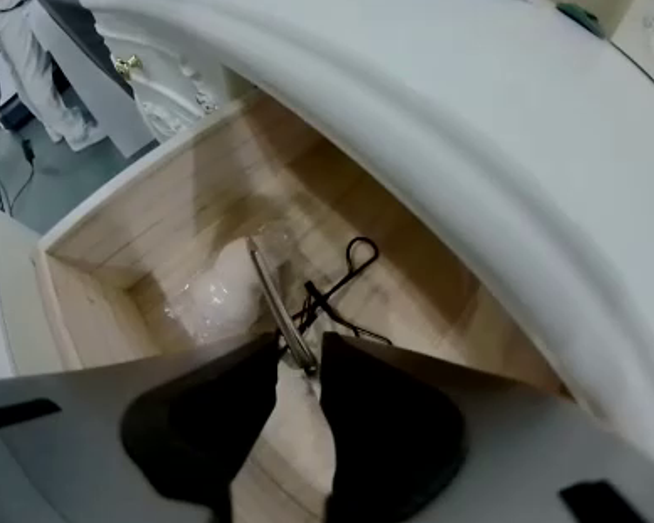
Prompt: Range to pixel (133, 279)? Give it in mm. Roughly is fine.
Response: about 151 millimetres

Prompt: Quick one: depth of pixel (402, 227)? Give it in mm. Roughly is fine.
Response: about 178 millimetres

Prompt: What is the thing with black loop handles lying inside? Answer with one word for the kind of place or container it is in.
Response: Drawer

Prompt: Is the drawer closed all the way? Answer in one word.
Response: No

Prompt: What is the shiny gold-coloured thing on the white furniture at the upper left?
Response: A knob

